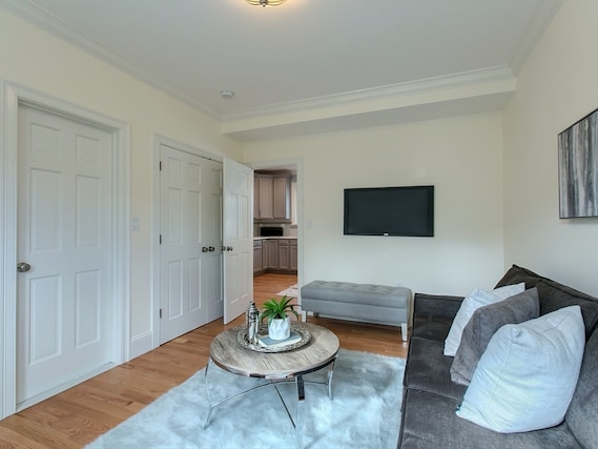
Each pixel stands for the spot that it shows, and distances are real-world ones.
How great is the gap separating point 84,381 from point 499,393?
2.72m

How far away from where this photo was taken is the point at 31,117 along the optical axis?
2.13 m

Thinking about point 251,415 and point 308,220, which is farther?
point 308,220

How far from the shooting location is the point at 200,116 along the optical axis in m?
3.64

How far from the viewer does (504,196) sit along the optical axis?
3361 millimetres

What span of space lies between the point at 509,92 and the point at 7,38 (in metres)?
3.85

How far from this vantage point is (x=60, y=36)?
221 cm

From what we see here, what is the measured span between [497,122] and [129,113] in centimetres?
367

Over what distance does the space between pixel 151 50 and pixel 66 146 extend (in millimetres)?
994

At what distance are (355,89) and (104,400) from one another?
339cm

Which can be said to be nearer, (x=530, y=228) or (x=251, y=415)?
(x=251, y=415)

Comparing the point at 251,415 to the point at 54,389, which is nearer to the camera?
the point at 251,415

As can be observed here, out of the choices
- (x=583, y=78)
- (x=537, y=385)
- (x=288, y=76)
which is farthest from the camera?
(x=288, y=76)

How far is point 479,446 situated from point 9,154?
2.79 m

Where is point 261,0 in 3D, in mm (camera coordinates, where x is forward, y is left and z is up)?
(1930, 233, 1365)

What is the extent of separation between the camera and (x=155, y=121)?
3.03m

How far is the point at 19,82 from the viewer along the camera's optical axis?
6.51 ft

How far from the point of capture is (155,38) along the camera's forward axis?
2344 mm

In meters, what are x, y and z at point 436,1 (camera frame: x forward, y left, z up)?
(2.01, -0.87, 1.40)

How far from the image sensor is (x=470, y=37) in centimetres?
239

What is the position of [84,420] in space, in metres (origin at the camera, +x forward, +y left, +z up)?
(1.90, 1.30, -1.18)

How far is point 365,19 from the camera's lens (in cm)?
218

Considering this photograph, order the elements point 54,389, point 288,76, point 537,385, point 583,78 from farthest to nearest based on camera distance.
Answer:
point 288,76 > point 54,389 > point 583,78 > point 537,385
